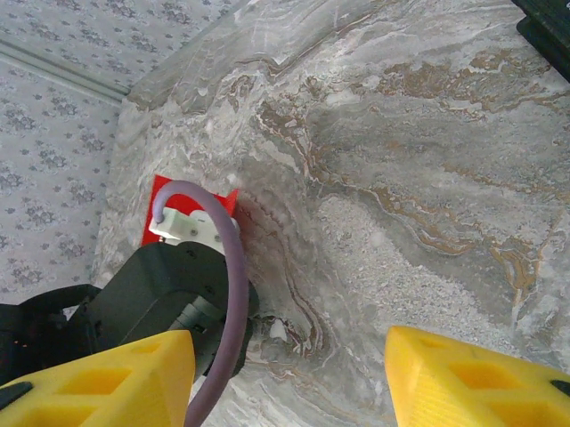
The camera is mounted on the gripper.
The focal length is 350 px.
Q: Estimate how far from the lens the spot at (354, 299) is. A rough figure will do.
A: 269 mm
Q: What's the straight distance from the spot at (29, 343) over to the spot at (354, 299)? A rough figure will do.
A: 205 mm
Q: What's the depth to the spot at (418, 257)? A rough figure will do.
A: 241 mm
Q: Let me know the depth of the spot at (492, 341). A rough figure will do.
A: 201 mm
